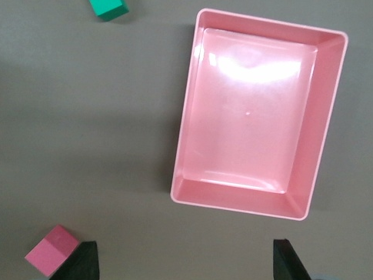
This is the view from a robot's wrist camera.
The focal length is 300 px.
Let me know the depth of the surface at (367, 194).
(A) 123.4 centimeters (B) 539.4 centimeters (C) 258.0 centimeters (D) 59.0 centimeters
(D) 59.0 centimeters

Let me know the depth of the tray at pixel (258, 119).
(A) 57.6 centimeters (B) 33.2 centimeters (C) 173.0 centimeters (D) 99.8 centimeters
(A) 57.6 centimeters

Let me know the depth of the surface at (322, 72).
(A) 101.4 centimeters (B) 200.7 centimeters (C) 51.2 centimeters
(C) 51.2 centimeters

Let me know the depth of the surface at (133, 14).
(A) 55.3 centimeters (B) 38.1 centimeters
(A) 55.3 centimeters

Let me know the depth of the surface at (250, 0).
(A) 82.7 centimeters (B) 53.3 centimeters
(B) 53.3 centimeters

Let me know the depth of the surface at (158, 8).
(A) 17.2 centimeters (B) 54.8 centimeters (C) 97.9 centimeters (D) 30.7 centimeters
(B) 54.8 centimeters

